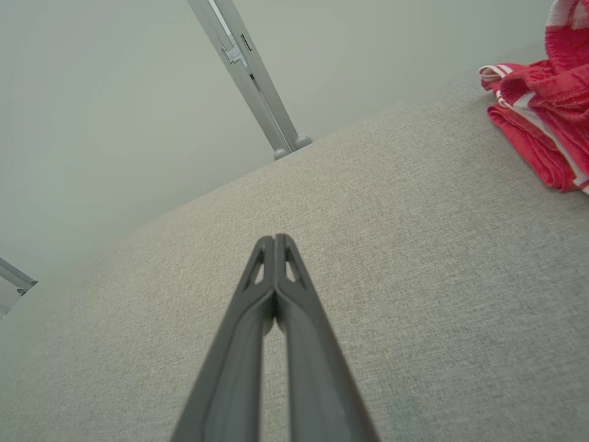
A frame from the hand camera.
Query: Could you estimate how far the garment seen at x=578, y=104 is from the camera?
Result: Looks like 17.8 cm.
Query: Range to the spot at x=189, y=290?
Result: 28.9 cm from the camera.
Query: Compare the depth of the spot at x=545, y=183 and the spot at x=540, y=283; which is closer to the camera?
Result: The spot at x=540, y=283 is in front.
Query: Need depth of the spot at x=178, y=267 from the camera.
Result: It's about 32.5 cm away.
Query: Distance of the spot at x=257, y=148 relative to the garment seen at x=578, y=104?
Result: 63.0 cm
